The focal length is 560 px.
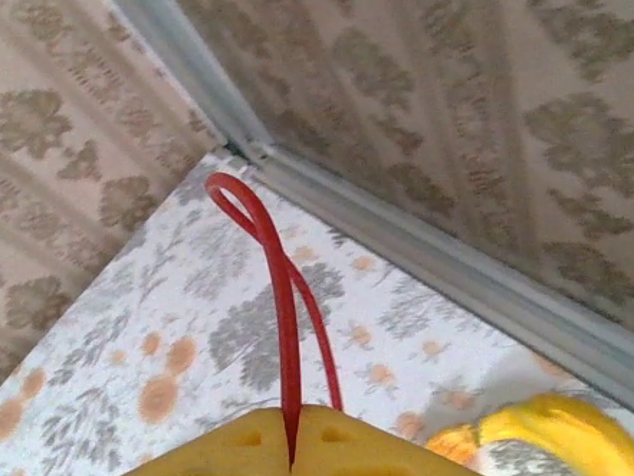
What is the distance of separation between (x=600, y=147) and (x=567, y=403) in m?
0.142

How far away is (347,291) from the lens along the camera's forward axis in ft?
1.526

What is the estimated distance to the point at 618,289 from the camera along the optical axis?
0.374 meters

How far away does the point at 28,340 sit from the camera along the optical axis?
0.583 meters

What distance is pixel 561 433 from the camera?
1.013 feet

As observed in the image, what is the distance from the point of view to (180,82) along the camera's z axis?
56.7 centimetres

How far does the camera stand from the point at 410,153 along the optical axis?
1.372ft

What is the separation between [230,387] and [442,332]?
0.579ft

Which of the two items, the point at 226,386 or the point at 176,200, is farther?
the point at 176,200

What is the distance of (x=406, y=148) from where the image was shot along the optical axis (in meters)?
0.417

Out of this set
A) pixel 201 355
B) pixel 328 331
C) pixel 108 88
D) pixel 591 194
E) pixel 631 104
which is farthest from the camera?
pixel 108 88

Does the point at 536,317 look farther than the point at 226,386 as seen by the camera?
No

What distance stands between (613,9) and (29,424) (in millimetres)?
562

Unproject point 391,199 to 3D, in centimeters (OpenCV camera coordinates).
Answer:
(7.0, -3.7, 53.4)

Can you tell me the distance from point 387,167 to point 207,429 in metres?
0.260

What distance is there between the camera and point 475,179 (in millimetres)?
383

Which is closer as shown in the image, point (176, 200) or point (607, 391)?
point (607, 391)

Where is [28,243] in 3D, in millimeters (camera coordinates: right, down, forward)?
(-285, 6, 536)

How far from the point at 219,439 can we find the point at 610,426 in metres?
0.282

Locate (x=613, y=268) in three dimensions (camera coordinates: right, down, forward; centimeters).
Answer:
(18.2, 1.8, 35.6)

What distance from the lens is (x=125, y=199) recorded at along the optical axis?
59.2 centimetres

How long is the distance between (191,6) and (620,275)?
0.383 m

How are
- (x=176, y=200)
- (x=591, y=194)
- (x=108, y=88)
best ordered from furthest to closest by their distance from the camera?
(x=176, y=200) > (x=108, y=88) > (x=591, y=194)
